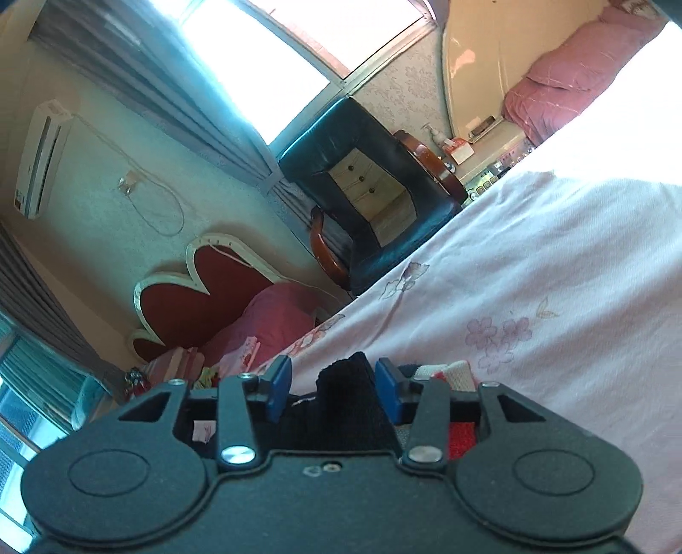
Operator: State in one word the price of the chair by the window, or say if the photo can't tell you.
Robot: Unknown
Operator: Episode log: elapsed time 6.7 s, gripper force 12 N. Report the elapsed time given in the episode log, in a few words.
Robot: 6.7 s
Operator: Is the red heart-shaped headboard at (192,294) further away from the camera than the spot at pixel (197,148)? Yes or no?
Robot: Yes
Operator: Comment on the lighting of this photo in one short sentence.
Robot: Bright daylight from the windows overexposes parts of the scene, while the rest of the room is dimmer.
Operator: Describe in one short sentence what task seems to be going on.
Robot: The gripper seems to be handling dark cloth items on a bed, perhaps to sort or fold them.
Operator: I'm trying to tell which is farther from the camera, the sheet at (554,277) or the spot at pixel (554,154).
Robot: The spot at pixel (554,154)
